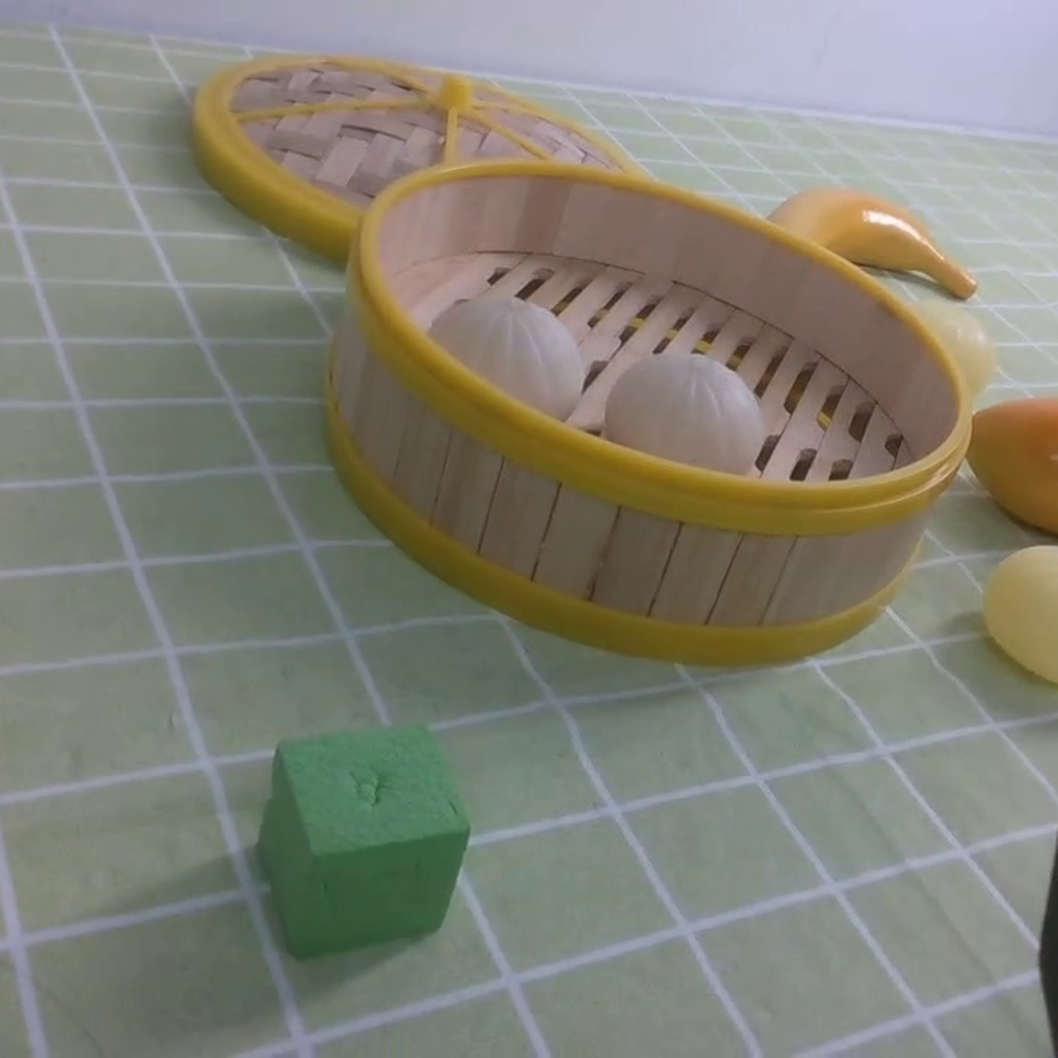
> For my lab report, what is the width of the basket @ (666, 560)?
It measures about 192 millimetres.
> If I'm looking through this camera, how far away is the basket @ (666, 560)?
The basket @ (666, 560) sits about 380 millimetres away.
